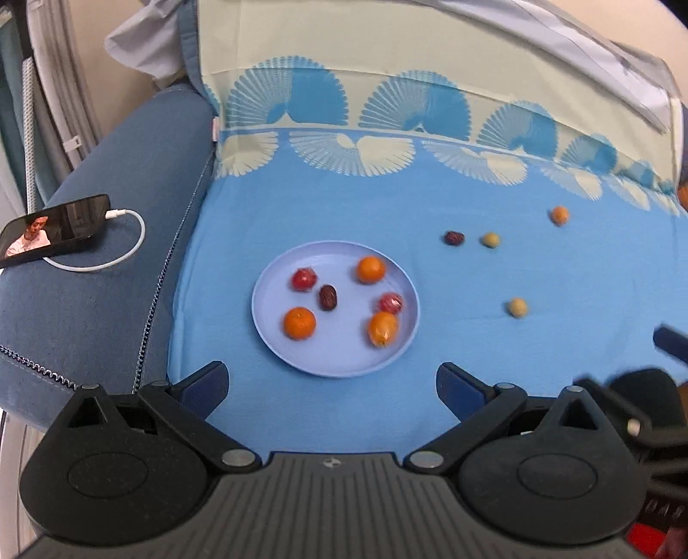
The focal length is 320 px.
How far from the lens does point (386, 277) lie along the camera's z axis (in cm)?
41.8

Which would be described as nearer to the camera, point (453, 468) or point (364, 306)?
point (453, 468)

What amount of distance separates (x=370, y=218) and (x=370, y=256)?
13.0cm

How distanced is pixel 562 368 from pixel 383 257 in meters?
0.297

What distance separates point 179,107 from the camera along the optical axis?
49.5cm

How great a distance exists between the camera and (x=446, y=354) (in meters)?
0.361

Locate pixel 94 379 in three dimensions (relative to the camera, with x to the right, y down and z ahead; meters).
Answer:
(-0.209, 0.080, 0.212)

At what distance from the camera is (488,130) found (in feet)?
2.170

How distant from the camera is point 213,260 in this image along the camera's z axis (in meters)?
0.432

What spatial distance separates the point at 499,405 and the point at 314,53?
0.691m

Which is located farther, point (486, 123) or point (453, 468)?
point (486, 123)

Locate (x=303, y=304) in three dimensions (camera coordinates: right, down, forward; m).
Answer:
(-0.038, 0.021, 0.392)

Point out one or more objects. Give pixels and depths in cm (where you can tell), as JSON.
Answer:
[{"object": "dark date", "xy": [328, 297], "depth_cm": 38.4}, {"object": "pale blue plate", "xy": [267, 318], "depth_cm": 37.1}, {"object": "phone", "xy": [52, 230]}, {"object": "small orange", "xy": [560, 214], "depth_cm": 51.5}]

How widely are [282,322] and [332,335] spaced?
0.060 meters

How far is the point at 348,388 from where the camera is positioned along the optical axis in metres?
0.331

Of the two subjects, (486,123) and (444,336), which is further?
(486,123)

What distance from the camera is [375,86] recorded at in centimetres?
58.9

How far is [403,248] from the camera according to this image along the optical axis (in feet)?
1.551
